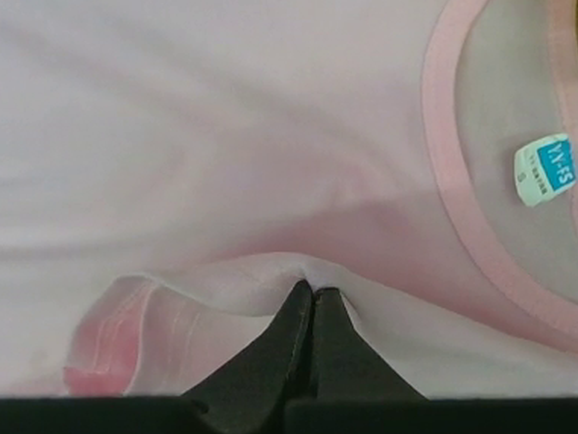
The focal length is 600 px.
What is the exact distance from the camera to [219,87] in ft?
0.875

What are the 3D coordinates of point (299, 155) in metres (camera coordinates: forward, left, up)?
(0.266, -0.005, 0.027)

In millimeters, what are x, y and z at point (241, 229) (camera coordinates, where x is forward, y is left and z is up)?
(277, 21, -6)

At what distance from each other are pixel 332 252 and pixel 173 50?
11.4 cm

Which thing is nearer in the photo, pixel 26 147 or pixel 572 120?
pixel 572 120

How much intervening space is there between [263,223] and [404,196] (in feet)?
0.214

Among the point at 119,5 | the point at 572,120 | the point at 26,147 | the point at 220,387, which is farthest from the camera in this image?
the point at 26,147

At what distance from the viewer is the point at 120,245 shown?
0.948ft

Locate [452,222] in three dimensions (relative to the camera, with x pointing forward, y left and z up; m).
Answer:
(0.259, -0.073, -0.002)

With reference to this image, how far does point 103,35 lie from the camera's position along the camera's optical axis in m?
0.271

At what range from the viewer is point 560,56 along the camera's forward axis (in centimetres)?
23.9

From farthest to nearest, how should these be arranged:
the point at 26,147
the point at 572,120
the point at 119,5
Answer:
the point at 26,147
the point at 119,5
the point at 572,120

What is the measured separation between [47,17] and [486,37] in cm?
19.3

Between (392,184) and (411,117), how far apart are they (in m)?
0.030

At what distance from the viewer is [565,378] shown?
9.50 inches

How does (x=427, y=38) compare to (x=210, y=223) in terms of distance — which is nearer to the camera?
(x=427, y=38)

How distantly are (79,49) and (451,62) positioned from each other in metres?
0.165

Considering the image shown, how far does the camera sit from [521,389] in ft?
0.783

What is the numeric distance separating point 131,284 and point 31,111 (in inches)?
3.63

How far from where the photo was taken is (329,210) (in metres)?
0.268

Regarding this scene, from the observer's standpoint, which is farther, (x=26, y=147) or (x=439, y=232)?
(x=26, y=147)

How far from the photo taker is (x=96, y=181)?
0.935 feet

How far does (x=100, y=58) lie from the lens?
10.77 inches
